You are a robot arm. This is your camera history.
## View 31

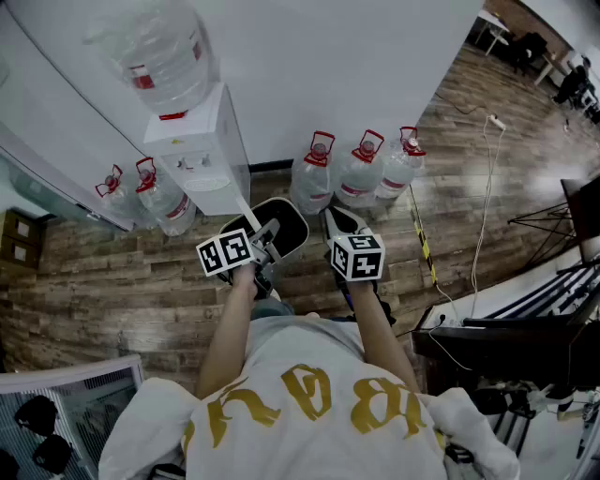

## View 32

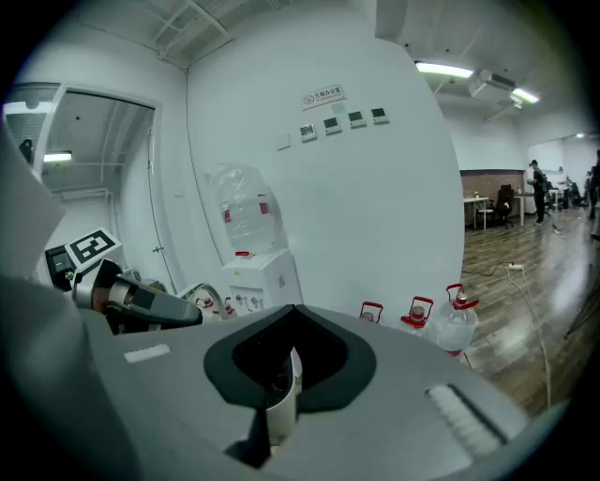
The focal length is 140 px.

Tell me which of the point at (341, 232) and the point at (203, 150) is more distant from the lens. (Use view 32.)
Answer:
The point at (203, 150)
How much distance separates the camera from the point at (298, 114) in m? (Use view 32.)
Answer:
0.639 m
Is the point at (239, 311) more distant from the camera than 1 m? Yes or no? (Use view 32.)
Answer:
No
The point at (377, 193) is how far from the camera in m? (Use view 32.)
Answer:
0.631 m
